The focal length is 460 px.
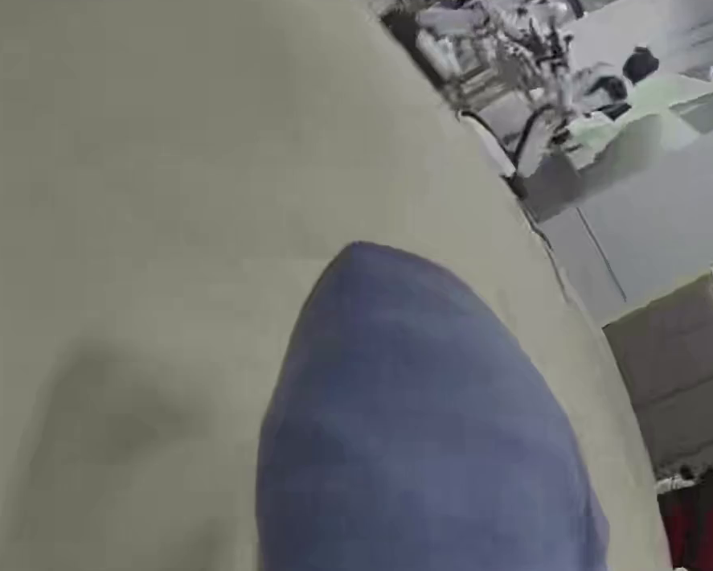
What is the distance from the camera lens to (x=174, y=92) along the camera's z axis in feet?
0.615

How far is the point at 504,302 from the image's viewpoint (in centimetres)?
42.3

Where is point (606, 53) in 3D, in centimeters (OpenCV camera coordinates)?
(270.3, -296.1, 457.3)

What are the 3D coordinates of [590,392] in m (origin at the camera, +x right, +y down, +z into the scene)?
(0.329, 0.141, 0.574)

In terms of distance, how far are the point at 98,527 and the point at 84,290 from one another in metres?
0.060

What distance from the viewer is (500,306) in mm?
403

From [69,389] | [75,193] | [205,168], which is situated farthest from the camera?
[205,168]

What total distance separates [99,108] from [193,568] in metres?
0.153

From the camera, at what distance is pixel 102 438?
9.4 cm

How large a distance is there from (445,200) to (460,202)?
55 millimetres

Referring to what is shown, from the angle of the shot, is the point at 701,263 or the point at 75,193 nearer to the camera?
the point at 75,193

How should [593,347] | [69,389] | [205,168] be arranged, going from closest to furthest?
[69,389] → [205,168] → [593,347]

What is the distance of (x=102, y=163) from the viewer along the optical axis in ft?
0.451

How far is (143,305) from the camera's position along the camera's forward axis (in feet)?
0.407

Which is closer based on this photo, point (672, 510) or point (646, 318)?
point (672, 510)

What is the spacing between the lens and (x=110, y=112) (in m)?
0.151

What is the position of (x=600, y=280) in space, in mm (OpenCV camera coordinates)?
(1762, -113, 3068)

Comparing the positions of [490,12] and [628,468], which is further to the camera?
[490,12]

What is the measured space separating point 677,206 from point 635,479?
2810 mm

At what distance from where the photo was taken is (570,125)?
2638mm

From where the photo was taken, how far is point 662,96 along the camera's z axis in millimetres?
2966

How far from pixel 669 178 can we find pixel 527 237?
2.558 metres

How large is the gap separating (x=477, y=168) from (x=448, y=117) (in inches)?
5.02
